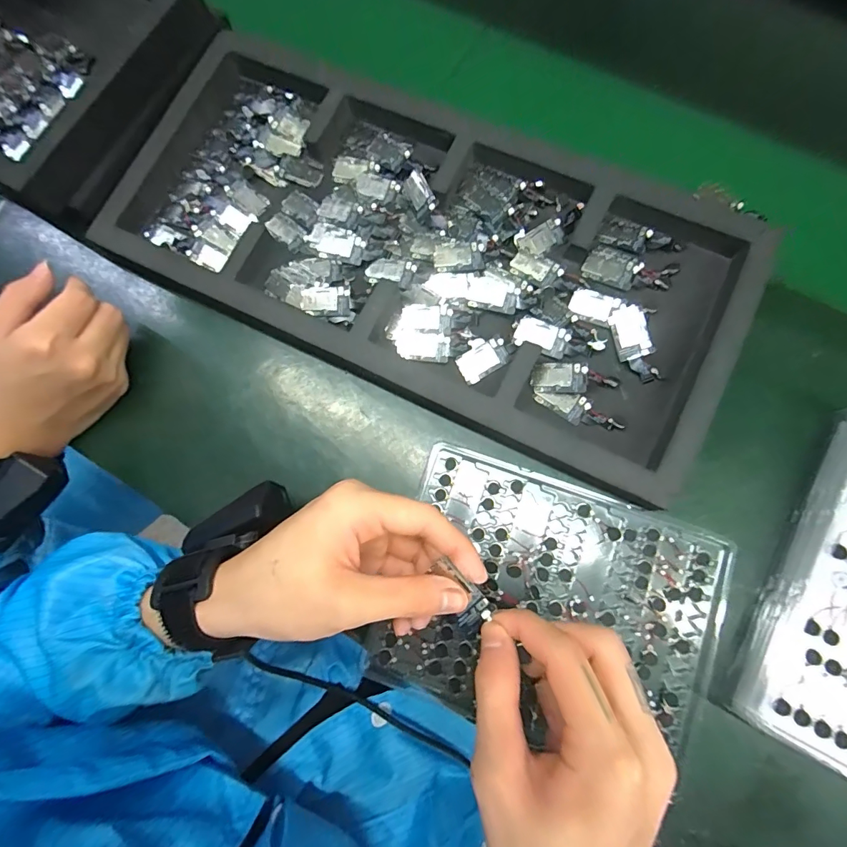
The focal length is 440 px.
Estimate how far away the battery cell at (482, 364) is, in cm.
32.8
